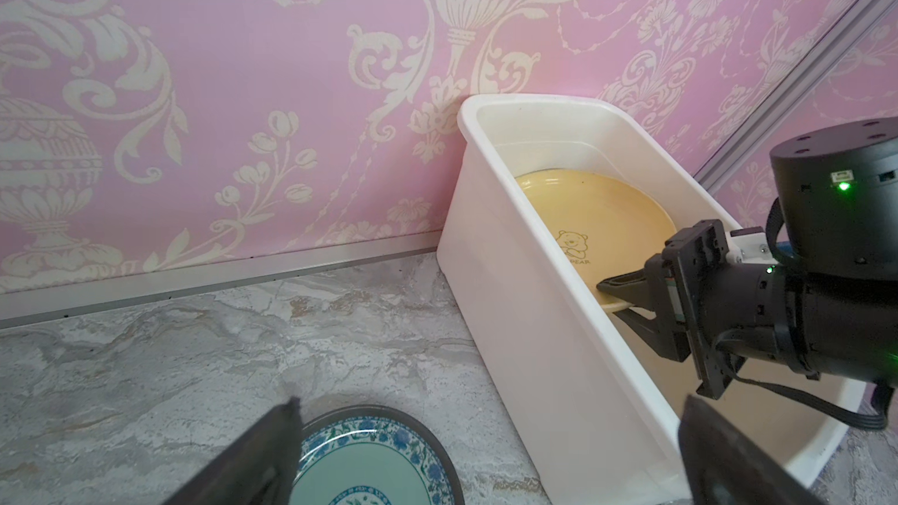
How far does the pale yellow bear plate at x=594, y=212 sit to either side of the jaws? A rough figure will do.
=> 117 mm to the right
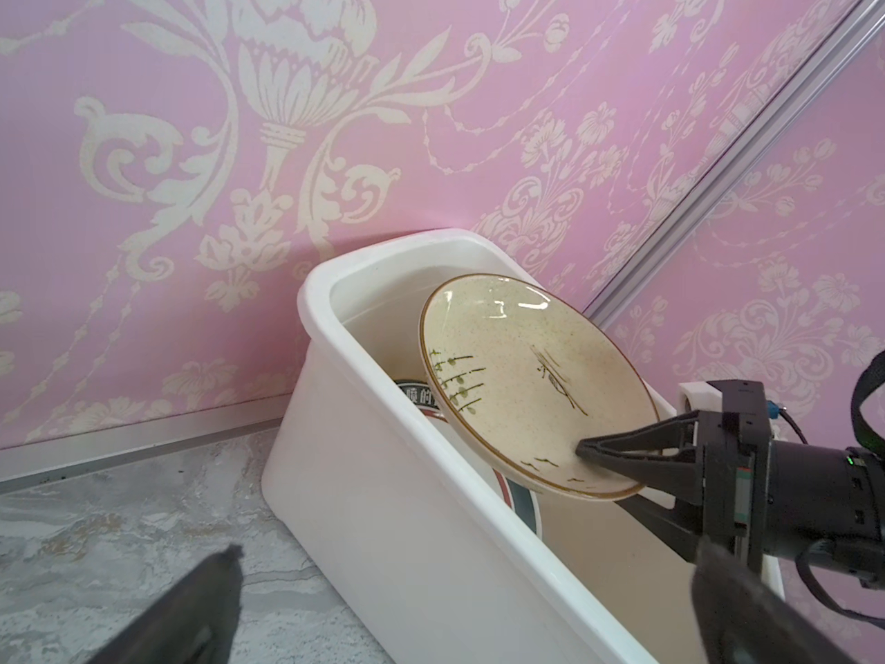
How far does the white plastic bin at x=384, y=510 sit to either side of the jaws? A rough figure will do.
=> 45 mm to the left
